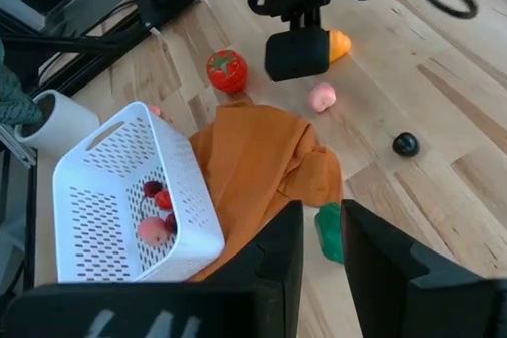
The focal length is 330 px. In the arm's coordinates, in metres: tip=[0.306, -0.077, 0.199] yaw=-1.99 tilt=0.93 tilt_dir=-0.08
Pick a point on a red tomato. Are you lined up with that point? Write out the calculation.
Red tomato: at (226, 67)
Going straight down, the gripper lands at: (405, 286)
Error right in the picture ≈ -0.175 m
Error up in the picture ≈ 0.267 m
Picture right, in the arm's axes = (cos(yaw), sin(yaw)) = (cos(-1.99), sin(-1.99)) = (-0.407, -0.913)
Picture up, in the arm's axes = (-sin(yaw), cos(yaw)) = (0.913, -0.407)
Move = error right * picture right + error up * picture up = -0.175 * (-0.407, -0.913) + 0.267 * (0.913, -0.407) = (0.315, 0.051) m
Target = tip + move = (0.306, -0.077) + (0.315, 0.051) = (0.621, -0.026) m
Distance to move = sqrt(0.315^2 + 0.051^2) = 0.319 m
Lined up (within 0.02 m)? 0.319 >= 0.02, so no
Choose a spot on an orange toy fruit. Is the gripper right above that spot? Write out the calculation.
Orange toy fruit: at (340, 40)
Going straight down, the gripper lands at: (405, 286)
Error right in the picture ≈ -0.029 m
Error up in the picture ≈ 0.277 m
Picture right, in the arm's axes = (cos(yaw), sin(yaw)) = (cos(-1.99), sin(-1.99)) = (-0.407, -0.913)
Picture up, in the arm's axes = (-sin(yaw), cos(yaw)) = (0.913, -0.407)
Move = error right * picture right + error up * picture up = -0.029 * (-0.407, -0.913) + 0.277 * (0.913, -0.407) = (0.265, -0.086) m
Target = tip + move = (0.306, -0.077) + (0.265, -0.086) = (0.571, -0.163) m
Distance to move = sqrt(0.265^2 + (-0.086)^2) = 0.279 m
Lined up (within 0.02 m)? 0.279 >= 0.02, so no
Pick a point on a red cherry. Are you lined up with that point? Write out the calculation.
Red cherry: at (153, 186)
Going straight down, the gripper lands at: (405, 286)
Error right in the picture ≈ -0.281 m
Error up in the picture ≈ 0.127 m
Picture right, in the arm's axes = (cos(yaw), sin(yaw)) = (cos(-1.99), sin(-1.99)) = (-0.407, -0.913)
Picture up, in the arm's axes = (-sin(yaw), cos(yaw)) = (0.913, -0.407)
Move = error right * picture right + error up * picture up = -0.281 * (-0.407, -0.913) + 0.127 * (0.913, -0.407) = (0.230, 0.205) m
Target = tip + move = (0.306, -0.077) + (0.230, 0.205) = (0.536, 0.128) m
Distance to move = sqrt(0.230^2 + 0.205^2) = 0.308 m
Lined up (within 0.02 m)? 0.308 >= 0.02, so no
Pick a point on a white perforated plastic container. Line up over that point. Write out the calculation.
White perforated plastic container: at (135, 152)
Going straight down, the gripper lands at: (405, 286)
Error right in the picture ≈ -0.306 m
Error up in the picture ≈ 0.171 m
Picture right, in the arm's axes = (cos(yaw), sin(yaw)) = (cos(-1.99), sin(-1.99)) = (-0.407, -0.913)
Picture up, in the arm's axes = (-sin(yaw), cos(yaw)) = (0.913, -0.407)
Move = error right * picture right + error up * picture up = -0.306 * (-0.407, -0.913) + 0.171 * (0.913, -0.407) = (0.281, 0.210) m
Target = tip + move = (0.306, -0.077) + (0.281, 0.210) = (0.587, 0.133) m
Distance to move = sqrt(0.281^2 + 0.210^2) = 0.351 m
Lined up already (within 0.02 m)? 0.351 >= 0.02, so no
